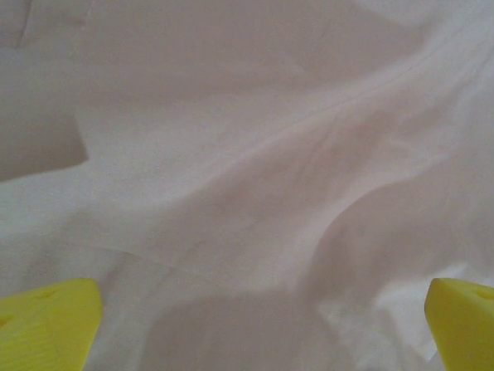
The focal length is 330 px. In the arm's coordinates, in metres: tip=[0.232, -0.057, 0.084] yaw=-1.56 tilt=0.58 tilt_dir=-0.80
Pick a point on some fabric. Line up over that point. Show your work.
Fabric: pixel (273, 154)
Where the gripper would land: (200, 238)
Gap right in the picture ~ 0.037 m
Gap up in the picture ~ 0.039 m
Picture right, in the arm's axes = (cos(yaw), sin(yaw)) = (cos(-1.56), sin(-1.56)) = (0.011, -1.000)
Picture up, in the arm's axes = (-sin(yaw), cos(yaw)) = (1.000, 0.011)
Move = gap right * picture right + gap up * picture up = 0.037 * (0.011, -1.000) + 0.039 * (1.000, 0.011) = (0.039, -0.037) m
New position = tip + move = (0.232, -0.057) + (0.039, -0.037) = (0.271, -0.094) m
Length of the move = sqrt(0.039**2 + (-0.037)**2) = 0.054 m
Already lined up (within 0.02 m)? 0.054 >= 0.02, so no
